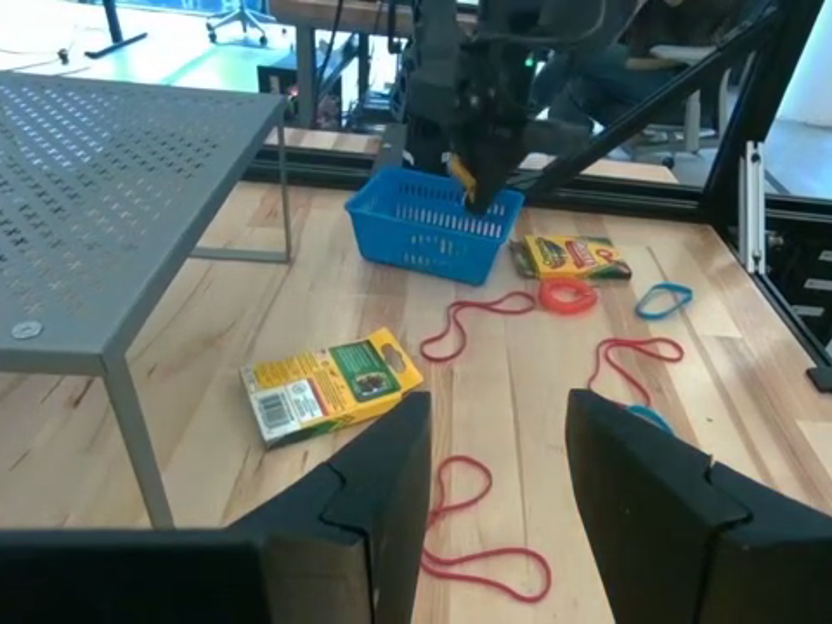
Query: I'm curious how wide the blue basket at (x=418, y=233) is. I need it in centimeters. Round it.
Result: 15
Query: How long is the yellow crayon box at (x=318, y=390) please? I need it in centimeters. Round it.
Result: 11
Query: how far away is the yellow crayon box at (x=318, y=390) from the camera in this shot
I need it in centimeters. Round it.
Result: 39
